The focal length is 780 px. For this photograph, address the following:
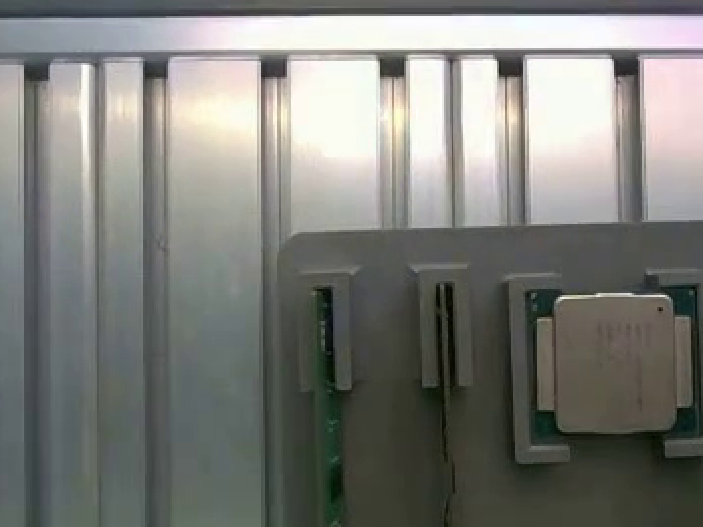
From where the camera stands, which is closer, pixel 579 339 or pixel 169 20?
pixel 579 339

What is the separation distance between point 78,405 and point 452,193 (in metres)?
0.143

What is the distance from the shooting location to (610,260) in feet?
0.821

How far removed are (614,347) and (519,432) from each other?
0.040 metres

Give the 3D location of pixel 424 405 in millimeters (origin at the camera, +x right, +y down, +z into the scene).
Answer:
(24, 46, 249)

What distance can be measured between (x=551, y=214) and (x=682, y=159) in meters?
0.049

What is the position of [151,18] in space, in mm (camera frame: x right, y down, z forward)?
(-67, -82, 272)

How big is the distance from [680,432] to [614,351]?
0.111 feet

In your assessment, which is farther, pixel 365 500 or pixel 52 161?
pixel 52 161

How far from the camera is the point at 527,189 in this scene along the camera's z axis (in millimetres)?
260

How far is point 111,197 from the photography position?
0.269m

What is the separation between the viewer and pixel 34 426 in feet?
0.874

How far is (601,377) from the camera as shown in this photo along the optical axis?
0.234 meters

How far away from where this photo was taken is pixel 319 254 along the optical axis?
25.7 cm

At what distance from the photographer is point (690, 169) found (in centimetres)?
25.8

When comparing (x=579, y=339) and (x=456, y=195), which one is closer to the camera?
(x=579, y=339)

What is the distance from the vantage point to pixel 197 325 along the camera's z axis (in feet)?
0.866
